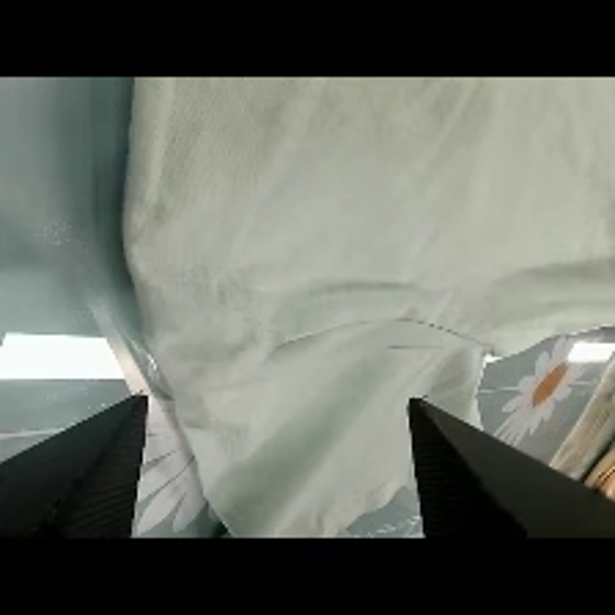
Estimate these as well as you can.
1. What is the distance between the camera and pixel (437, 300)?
Around 32 centimetres.
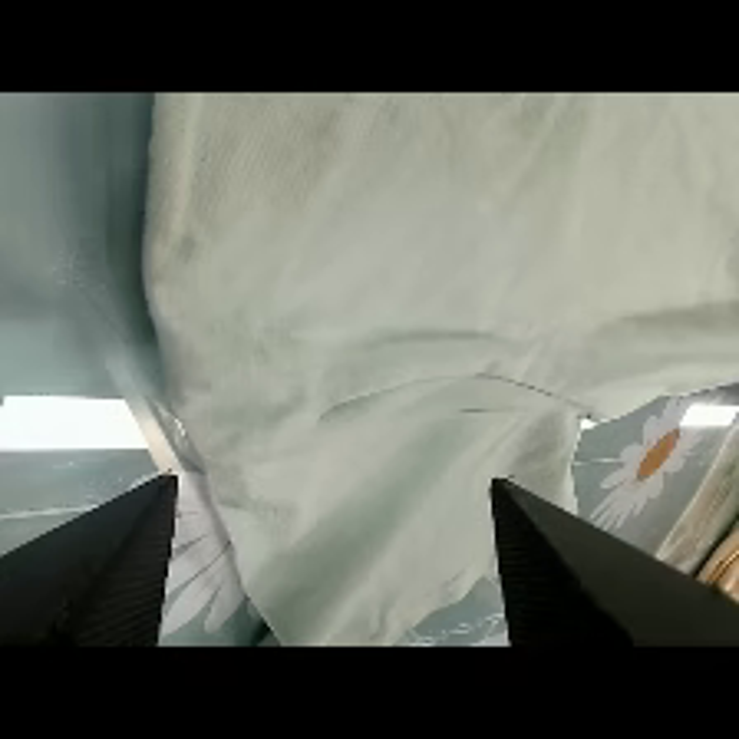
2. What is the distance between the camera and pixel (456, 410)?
Around 31 centimetres.
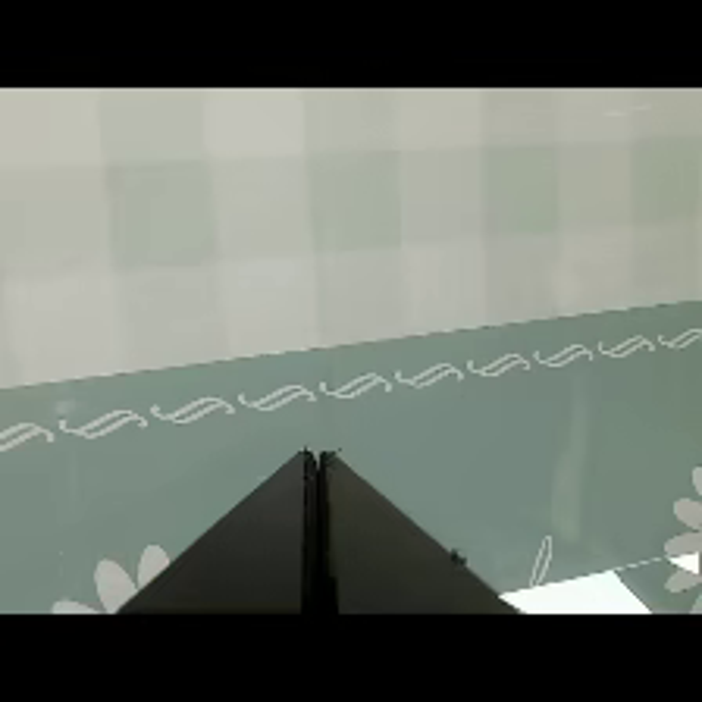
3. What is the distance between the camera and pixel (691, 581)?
Around 40 centimetres.
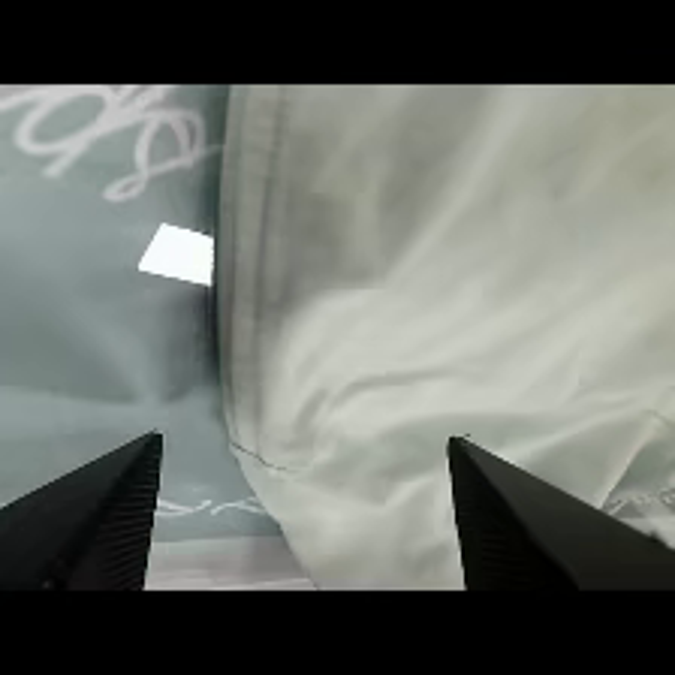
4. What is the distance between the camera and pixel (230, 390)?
Around 19 centimetres.
